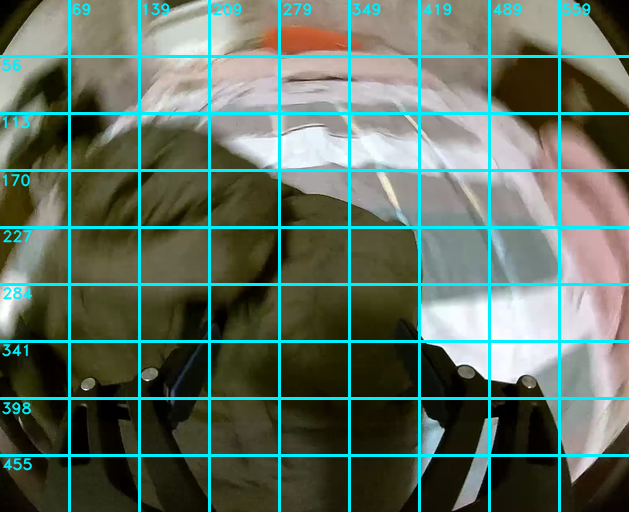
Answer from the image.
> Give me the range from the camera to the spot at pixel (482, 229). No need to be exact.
Approximately 375 millimeters
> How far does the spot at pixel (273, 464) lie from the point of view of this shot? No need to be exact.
Approximately 172 millimeters
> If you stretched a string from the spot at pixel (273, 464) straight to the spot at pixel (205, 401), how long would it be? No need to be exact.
Approximately 95 millimeters
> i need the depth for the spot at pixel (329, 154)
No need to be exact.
Approximately 477 millimeters
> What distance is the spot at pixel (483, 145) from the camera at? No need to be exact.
Approximately 569 millimeters
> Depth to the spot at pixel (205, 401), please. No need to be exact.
Approximately 205 millimeters
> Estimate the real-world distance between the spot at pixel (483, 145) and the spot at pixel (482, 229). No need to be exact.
Approximately 404 millimeters
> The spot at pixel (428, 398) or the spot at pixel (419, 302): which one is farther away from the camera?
The spot at pixel (419, 302)
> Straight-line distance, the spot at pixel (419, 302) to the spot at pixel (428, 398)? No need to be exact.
Approximately 204 millimeters
